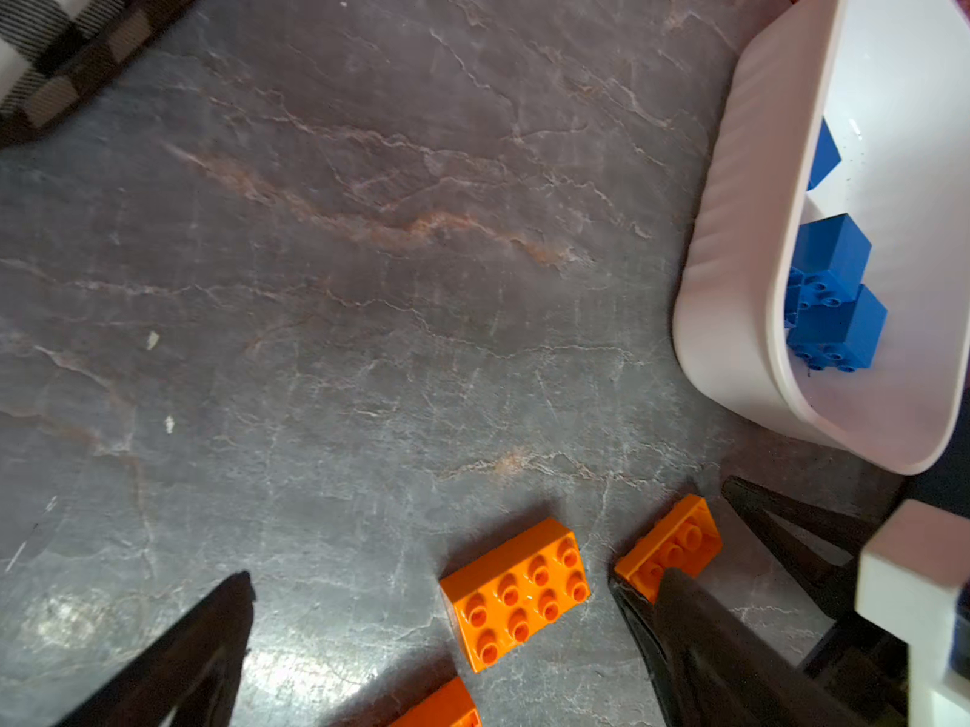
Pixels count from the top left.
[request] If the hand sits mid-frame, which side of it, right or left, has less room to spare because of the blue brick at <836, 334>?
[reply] Right.
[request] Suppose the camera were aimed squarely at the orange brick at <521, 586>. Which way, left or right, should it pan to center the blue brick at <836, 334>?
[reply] Right.
